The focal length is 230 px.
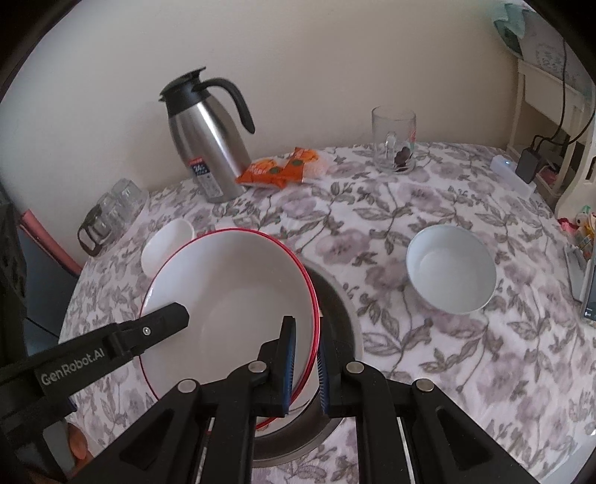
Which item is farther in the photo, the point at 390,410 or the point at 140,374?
the point at 140,374

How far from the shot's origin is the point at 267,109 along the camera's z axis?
43.1cm

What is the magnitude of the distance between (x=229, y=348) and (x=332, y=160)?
39.8cm

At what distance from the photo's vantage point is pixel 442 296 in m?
0.234

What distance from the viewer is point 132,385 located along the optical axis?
0.258 m

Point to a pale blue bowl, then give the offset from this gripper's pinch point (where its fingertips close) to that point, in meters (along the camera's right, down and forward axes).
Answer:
(452, 274), offset (0.183, -0.022, 0.109)

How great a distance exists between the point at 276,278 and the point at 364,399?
0.307 feet

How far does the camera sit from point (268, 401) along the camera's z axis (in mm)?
65

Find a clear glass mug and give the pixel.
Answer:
[394,140]

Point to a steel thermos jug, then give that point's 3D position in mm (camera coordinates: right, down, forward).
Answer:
[207,138], at (-167, -220, 337)

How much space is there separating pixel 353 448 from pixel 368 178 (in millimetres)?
413

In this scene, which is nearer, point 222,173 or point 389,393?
point 389,393

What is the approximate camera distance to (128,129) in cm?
42.2

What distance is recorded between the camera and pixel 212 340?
0.500 ft

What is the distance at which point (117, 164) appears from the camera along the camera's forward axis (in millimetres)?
507

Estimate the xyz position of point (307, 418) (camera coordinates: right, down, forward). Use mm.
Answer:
(5, 126, 155)

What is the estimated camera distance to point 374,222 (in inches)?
12.93

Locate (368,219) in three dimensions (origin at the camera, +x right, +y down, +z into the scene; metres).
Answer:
(0.101, -0.066, 0.334)

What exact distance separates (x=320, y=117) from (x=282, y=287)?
0.463 metres

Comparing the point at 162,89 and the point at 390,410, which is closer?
the point at 390,410

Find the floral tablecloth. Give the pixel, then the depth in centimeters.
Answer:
[428, 209], 31.9 centimeters
